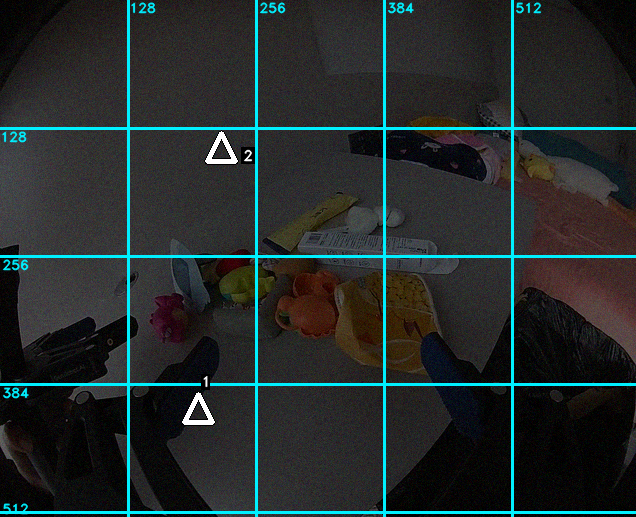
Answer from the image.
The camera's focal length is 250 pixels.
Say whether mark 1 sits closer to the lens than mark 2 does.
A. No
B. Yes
B

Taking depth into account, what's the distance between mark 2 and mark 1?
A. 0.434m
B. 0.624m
A

